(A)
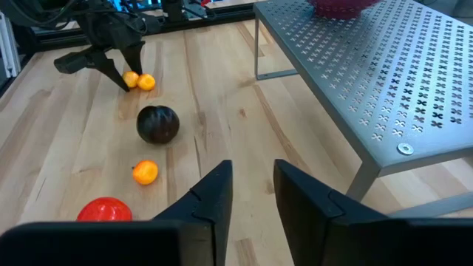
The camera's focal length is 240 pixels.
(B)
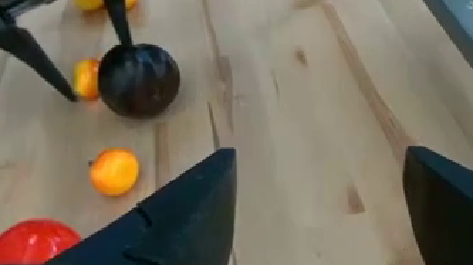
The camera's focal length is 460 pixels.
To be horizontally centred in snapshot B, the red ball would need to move right.
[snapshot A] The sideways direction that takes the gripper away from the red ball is right.
